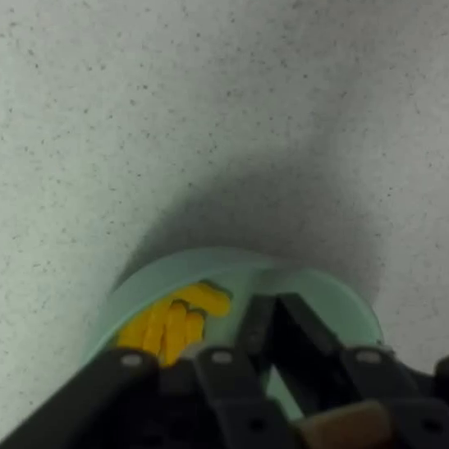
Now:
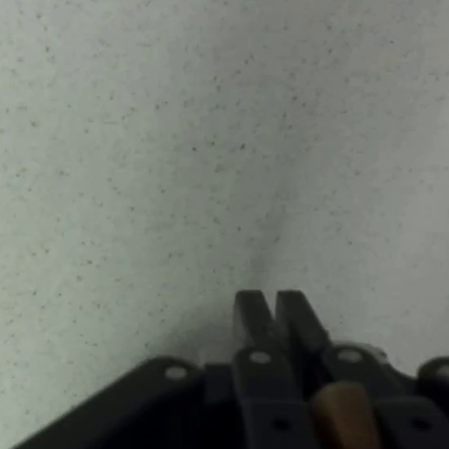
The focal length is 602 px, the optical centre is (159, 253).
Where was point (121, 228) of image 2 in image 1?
[183, 55]
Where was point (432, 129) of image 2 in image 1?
out of view
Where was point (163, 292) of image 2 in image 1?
[215, 132]
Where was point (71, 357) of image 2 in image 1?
[114, 184]
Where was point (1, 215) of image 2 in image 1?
[61, 19]
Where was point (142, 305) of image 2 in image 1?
[192, 143]
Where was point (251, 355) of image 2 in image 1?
on the gripper
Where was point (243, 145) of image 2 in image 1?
out of view
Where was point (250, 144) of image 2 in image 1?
out of view
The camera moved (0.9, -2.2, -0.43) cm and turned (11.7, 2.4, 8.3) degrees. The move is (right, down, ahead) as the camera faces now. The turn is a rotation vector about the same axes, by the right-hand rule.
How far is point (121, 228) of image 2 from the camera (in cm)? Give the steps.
Same point in image 1: (183, 55)
Lens distortion: small
Corrected for the turn = (183, 55) rotated by (-11.7, -2.4, -8.3) degrees = (138, 184)
Shift in y = 184 - 228 = -44 px
Pixels from centre = 184 - 253 = -69 px
Depth = (focal length * move down - pixels from centre * move ahead) / shift = (602 * (-2.2) - (-69) * (-0.43)) / (-44) = (-1324.4 - 29.67) / (-44) = -1354.07 / (-44) = 30.8 cm
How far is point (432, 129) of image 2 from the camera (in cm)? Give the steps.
Same point in image 1: out of view, so can't triangulate
Depth ~ 36.2 cm
